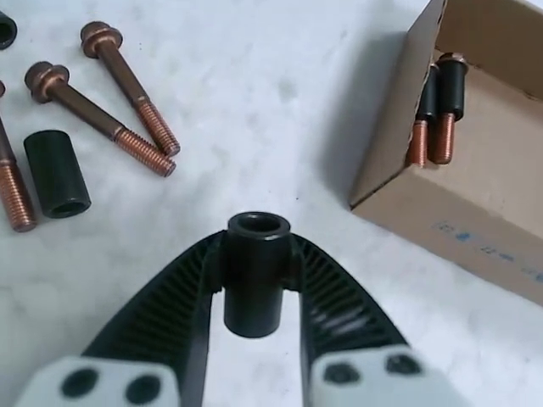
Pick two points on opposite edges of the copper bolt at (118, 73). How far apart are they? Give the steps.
Physical size ≈ 6.9 cm
Endpoints: (91, 22), (156, 144)
Size in pixels = √((156 - 91)² + (144 - 22)²) = 138 px
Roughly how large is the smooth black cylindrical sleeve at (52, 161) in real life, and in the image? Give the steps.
Physical size ≈ 3.6 cm
Endpoints: (43, 131), (69, 216)
Size in pixels = √((69 - 43)² + (216 - 131)²) = 89 px
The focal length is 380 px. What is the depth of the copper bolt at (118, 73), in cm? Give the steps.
Depth = focal length · physical size / size in pixels = 380 · 6.9 / 138 = 19.0 cm
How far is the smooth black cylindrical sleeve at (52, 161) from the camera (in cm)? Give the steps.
Depth = focal length · physical size / size in pixels = 380 · 3.6 / 89 = 15.4 cm
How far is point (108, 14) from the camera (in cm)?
21.1
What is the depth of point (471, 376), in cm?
15.4
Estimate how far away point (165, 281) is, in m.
0.105
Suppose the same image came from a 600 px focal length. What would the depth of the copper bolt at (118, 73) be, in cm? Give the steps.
Depth = focal length · physical size / size in pixels = 600 · 6.9 / 138 = 30.0 cm
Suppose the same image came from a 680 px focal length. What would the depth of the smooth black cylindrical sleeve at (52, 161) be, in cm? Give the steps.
Depth = focal length · physical size / size in pixels = 680 · 3.6 / 89 = 27.5 cm
